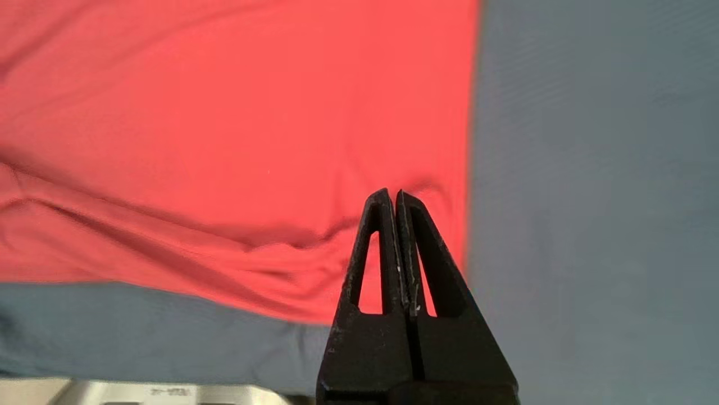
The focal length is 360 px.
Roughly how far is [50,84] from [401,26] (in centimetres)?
35.0

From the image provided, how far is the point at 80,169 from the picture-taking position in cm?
34.4

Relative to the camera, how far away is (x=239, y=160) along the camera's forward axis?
1.192 feet

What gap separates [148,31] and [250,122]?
0.432ft

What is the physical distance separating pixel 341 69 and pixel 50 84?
0.914ft

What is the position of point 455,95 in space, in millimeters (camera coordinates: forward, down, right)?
(391, -118, 103)

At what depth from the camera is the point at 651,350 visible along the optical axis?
404 millimetres

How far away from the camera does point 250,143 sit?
366 mm

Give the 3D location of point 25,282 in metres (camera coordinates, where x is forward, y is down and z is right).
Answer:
(0.338, 0.073, -0.314)

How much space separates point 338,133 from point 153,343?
27.4cm

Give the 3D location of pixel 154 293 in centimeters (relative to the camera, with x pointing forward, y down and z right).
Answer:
(34.6, 8.4, -19.7)

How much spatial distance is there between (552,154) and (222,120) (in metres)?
0.351

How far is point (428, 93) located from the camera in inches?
15.30

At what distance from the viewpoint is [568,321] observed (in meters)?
0.396

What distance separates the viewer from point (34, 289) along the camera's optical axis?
1.111 ft

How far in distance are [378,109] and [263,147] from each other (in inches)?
4.94

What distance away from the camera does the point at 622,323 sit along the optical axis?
0.402 m

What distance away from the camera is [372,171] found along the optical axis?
1.233 ft
